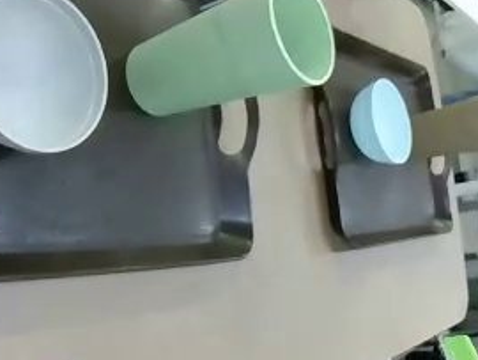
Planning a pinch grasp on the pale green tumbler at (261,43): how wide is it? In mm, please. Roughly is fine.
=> 77mm
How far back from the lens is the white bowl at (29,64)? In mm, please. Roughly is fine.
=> 467mm
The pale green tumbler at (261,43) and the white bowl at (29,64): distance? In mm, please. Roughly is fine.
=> 174mm
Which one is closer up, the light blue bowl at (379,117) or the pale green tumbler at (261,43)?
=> the pale green tumbler
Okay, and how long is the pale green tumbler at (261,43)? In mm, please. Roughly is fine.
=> 183mm
